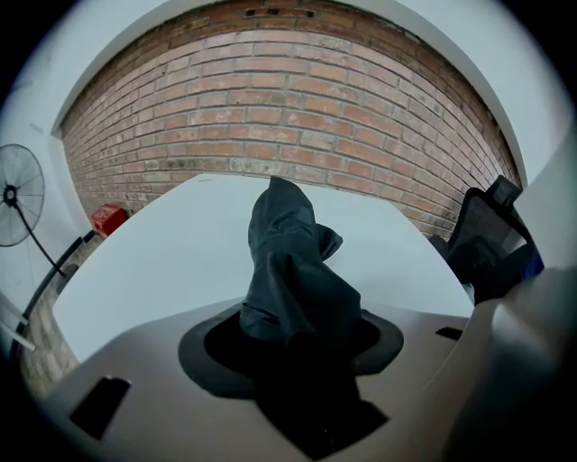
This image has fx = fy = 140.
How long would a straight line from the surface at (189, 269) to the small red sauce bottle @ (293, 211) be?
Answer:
Small red sauce bottle not found
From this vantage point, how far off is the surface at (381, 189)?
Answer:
0.474 metres
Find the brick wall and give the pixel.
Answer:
(288, 109)
